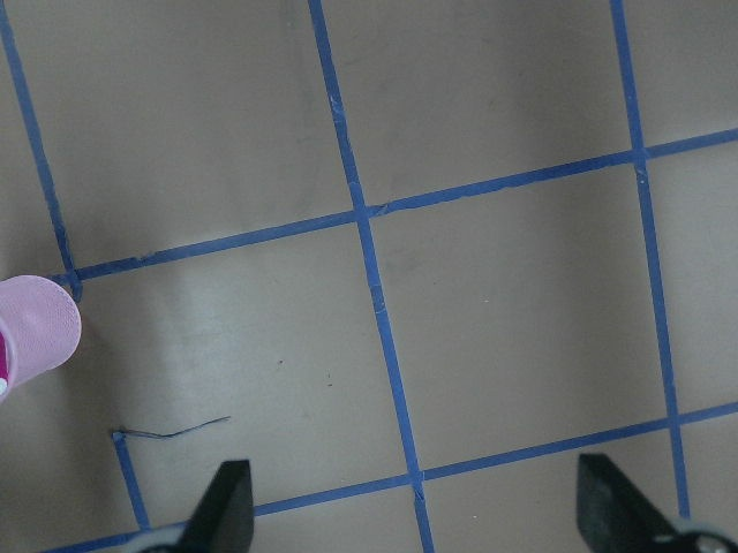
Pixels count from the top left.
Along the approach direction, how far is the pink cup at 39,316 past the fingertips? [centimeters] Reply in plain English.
Along where the gripper points, the separation between its tips and the pink cup at 39,316 is 23.8 centimeters.

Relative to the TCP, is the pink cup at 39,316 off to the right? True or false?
False

